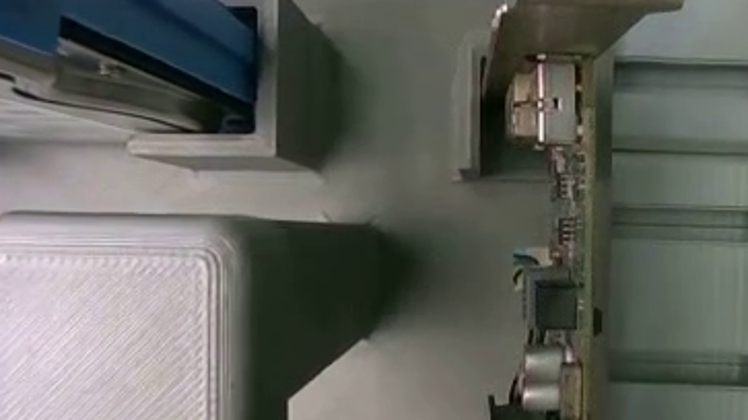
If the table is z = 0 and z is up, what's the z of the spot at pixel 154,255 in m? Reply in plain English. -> The spot at pixel 154,255 is 0.142 m above the table.
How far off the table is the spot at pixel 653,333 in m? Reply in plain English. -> The spot at pixel 653,333 is 0.000 m above the table.
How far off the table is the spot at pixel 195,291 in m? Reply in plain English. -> The spot at pixel 195,291 is 0.142 m above the table.
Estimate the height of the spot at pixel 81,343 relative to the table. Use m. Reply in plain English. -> Relative to the table, the height of the spot at pixel 81,343 is 0.142 m.
